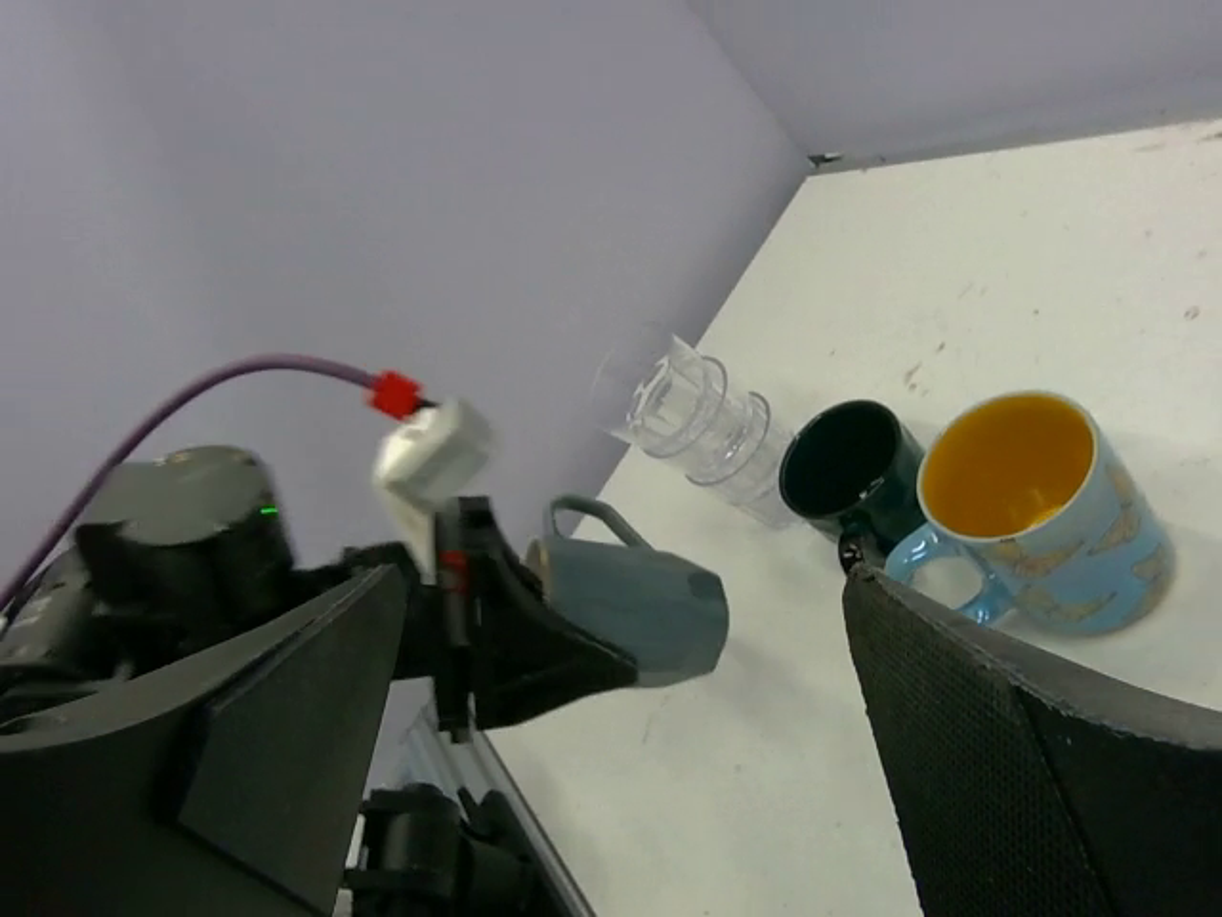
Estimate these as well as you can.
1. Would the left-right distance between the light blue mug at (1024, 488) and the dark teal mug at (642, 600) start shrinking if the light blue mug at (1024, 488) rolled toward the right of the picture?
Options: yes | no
no
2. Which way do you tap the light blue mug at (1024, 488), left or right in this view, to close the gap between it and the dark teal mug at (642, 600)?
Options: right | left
left
